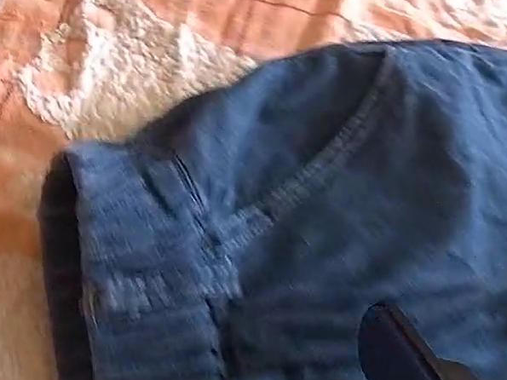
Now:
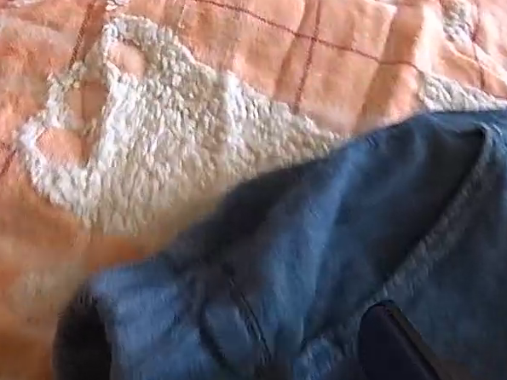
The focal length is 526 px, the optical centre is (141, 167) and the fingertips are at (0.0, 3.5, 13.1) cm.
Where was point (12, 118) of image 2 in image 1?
[12, 65]
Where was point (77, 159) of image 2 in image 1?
[62, 90]
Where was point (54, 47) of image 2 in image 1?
[45, 12]
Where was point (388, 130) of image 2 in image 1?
[306, 54]
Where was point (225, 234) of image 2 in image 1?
[169, 125]
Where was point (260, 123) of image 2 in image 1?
[208, 61]
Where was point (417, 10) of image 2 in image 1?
out of view
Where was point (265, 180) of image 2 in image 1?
[204, 93]
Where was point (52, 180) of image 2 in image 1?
[43, 104]
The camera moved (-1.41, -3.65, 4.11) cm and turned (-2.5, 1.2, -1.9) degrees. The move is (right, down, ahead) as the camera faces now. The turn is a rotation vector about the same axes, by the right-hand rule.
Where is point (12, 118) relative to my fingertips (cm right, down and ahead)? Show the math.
Same point in image 1: (12, 65)
Lens distortion: small
With the camera's turn undone = (12, 65) rotated by (2.5, -1.2, 1.9) degrees = (3, 36)
Shift in y = 36 − 118 = -82 px
Pixels from centre = 36 − 167 = -131 px
Depth = (focal length × move down − pixels from centre × move ahead) ÷ shift = (526 × (-3.65) − (-131) × 4.11) ÷ (-82) = (-1919.9 − (-538.41)) ÷ (-82) = -1381.49 ÷ (-82) = 16.8 cm
Right of the camera = (x − centre x) × depth ÷ focal length = (12 − 141) × 16.8 ÷ 526 = -4.1 cm
Down from the camera = (y − centre y) × depth ÷ focal length = (118 − 167) × 16.8 ÷ 526 = -1.6 cm
Offset = (right, down, depth) − fingertips = (-4.1, -1.6, 16.8) − (0.0, 3.5, 13.1) = (-4.1, -5.1, 3.7) cm
Would the fingertips close on that exact spot? no
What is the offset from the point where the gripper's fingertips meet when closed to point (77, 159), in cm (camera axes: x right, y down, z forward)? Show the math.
Same point in image 1: (62, 90)
Lens distortion: small
With the camera's turn undone = (62, 90) rotated by (2.5, -1.2, 1.9) degrees = (53, 63)
Shift in y = 63 − 159 = -96 px
Pixels from centre = 63 − 167 = -104 px
Depth = (focal length × move down − pixels from centre × move ahead) ÷ shift = (526 × (-3.65) − (-104) × 4.11) ÷ (-96) = (-1919.9 − (-427.44)) ÷ (-96) = -1492.46 ÷ (-96) = 15.5 cm
Right of the camera = (x − centre x) × depth ÷ focal length = (77 − 141) × 15.5 ÷ 526 = -1.9 cm
Down from the camera = (y − centre y) × depth ÷ focal length = (159 − 167) × 15.5 ÷ 526 = -0.2 cm
Offset = (right, down, depth) − fingertips = (-1.9, -0.2, 15.5) − (0.0, 3.5, 13.1) = (-1.9, -3.7, 2.4) cm
Would the fingertips close on that exact spot? no
